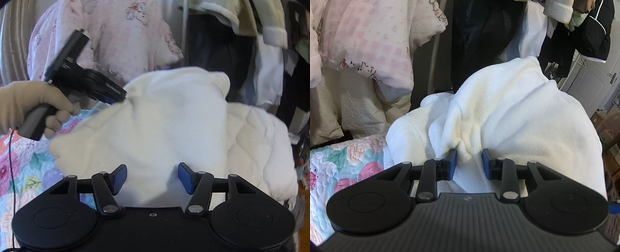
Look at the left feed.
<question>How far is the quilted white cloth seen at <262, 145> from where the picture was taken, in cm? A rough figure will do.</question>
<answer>24 cm</answer>
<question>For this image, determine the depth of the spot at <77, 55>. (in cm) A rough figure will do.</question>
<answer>18 cm</answer>
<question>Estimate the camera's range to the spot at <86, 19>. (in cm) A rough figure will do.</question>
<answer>43 cm</answer>
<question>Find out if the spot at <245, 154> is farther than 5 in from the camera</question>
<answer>yep</answer>
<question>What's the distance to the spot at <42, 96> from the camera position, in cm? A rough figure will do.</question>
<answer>16 cm</answer>
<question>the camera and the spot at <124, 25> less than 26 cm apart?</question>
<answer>nope</answer>
